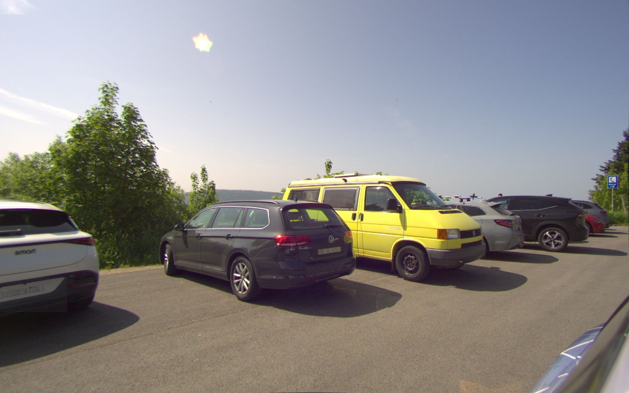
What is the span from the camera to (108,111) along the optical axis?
10496 mm

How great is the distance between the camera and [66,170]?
9262 mm

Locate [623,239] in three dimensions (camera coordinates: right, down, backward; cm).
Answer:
(1185, 170, -1228)

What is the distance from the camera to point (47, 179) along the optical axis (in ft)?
31.1

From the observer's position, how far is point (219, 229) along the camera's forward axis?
5.46 metres

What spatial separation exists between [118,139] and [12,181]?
2824 millimetres

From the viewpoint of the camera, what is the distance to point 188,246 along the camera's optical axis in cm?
607

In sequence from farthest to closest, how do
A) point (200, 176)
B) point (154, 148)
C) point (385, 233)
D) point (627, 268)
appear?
point (200, 176) → point (154, 148) → point (627, 268) → point (385, 233)

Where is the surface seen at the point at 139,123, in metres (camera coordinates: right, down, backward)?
(-5.81, -2.26, -11.07)

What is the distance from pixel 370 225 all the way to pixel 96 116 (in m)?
9.43

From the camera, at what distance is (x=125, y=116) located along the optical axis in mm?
10583

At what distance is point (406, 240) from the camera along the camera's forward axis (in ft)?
20.4

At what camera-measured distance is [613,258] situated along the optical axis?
8.11 meters

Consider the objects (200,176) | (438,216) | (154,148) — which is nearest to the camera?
(438,216)

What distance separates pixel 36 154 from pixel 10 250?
912 centimetres

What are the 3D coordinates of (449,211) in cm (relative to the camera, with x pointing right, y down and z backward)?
(268, 34, -623)

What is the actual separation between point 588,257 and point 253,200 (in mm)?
8508

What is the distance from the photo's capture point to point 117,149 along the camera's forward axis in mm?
9609

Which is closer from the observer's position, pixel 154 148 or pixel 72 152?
pixel 72 152

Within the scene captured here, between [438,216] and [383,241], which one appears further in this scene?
[383,241]

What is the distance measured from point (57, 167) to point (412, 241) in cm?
1004

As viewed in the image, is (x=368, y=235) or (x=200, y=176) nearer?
(x=368, y=235)

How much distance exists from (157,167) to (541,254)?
1308cm
